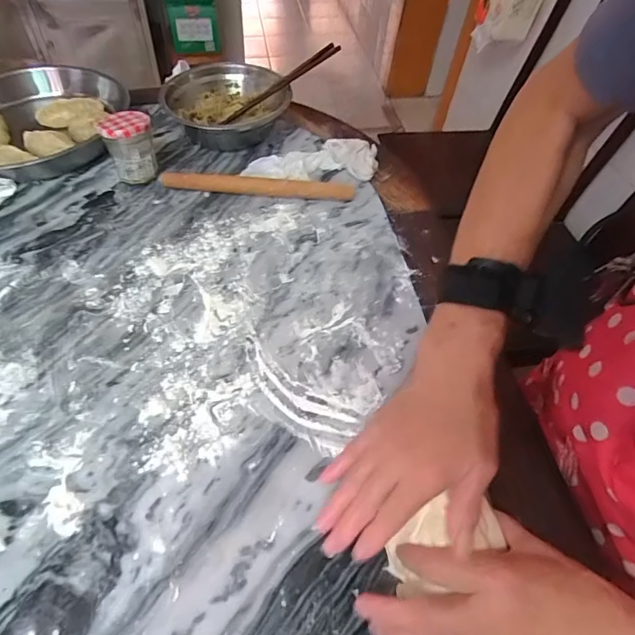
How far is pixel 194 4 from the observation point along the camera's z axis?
59.64 inches

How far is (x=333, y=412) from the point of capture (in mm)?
440

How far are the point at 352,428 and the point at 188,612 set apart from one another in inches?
7.97

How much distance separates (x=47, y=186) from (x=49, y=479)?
0.451 metres

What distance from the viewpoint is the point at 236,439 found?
416 millimetres

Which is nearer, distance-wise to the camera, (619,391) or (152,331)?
(619,391)

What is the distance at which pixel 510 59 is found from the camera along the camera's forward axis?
4.298ft

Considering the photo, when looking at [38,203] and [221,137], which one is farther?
[221,137]

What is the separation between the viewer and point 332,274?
552 millimetres

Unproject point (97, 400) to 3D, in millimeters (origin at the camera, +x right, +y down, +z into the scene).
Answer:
(-225, 84, 426)

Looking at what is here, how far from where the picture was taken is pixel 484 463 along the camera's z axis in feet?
1.005

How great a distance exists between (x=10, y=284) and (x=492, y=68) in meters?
1.439

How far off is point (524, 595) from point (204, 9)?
194.6cm

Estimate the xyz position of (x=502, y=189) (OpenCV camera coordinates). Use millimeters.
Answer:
(135, -96, 328)

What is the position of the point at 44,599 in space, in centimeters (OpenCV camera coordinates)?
(-21.4, 21.9, 33.0)

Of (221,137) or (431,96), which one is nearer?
(221,137)

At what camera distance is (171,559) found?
1.162 ft

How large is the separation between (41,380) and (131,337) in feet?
0.324

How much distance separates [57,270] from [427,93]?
2.537m

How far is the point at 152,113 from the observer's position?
30.11 inches

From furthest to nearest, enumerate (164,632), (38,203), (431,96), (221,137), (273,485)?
(431,96), (221,137), (38,203), (273,485), (164,632)

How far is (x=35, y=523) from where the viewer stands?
35.7cm

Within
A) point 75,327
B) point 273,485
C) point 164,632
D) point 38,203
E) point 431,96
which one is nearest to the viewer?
point 164,632
